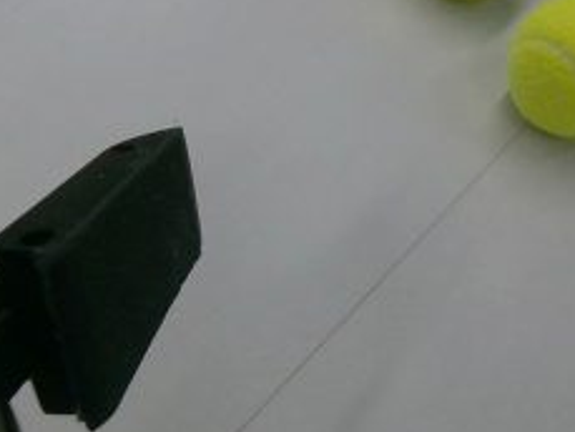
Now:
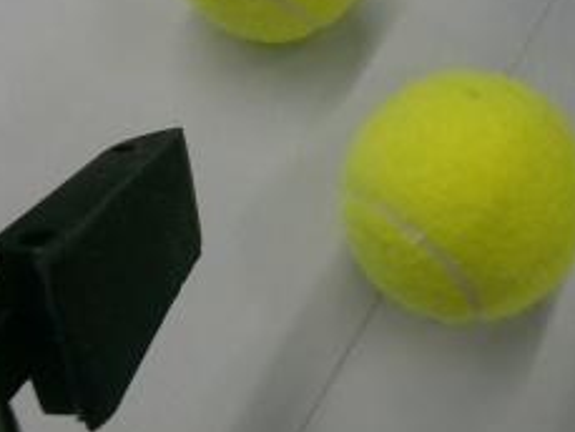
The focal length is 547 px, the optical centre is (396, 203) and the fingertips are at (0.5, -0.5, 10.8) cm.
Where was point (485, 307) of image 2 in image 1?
out of view
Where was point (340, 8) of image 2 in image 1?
out of view
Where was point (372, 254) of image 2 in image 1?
[529, 70]
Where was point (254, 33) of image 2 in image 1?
out of view
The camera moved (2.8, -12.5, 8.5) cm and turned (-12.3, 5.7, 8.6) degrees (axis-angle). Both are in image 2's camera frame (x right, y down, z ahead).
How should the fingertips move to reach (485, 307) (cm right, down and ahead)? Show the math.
In image 1: out of view, so can't triangulate
Depth by eye ≈ 13.2 cm
Right of the camera = (x − centre x) × depth ÷ focal length = (485 − 396) × 13.2 ÷ 547 = 2.1 cm
Down from the camera = (y − centre y) × depth ÷ focal length = (307 − 203) × 13.2 ÷ 547 = 2.5 cm
From the fingertips = (right, down, depth) − fingertips = (2.1, 2.5, 13.2) − (0.5, -0.5, 10.8) = (1.6, 3.0, 2.4) cm
Is that point where the fingertips would close? no
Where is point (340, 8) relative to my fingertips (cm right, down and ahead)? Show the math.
In image 1: out of view, so can't triangulate
Depth by eye ≈ 18.0 cm
Right of the camera = (x − centre x) × depth ÷ focal length = (340 − 396) × 18.0 ÷ 547 = -1.8 cm
Down from the camera = (y − centre y) × depth ÷ focal length = (8 − 203) × 18.0 ÷ 547 = -6.4 cm
From the fingertips = (right, down, depth) − fingertips = (-1.8, -6.4, 18.0) − (0.5, -0.5, 10.8) = (-2.3, -5.9, 7.2) cm
Is that point where the fingertips would close? no
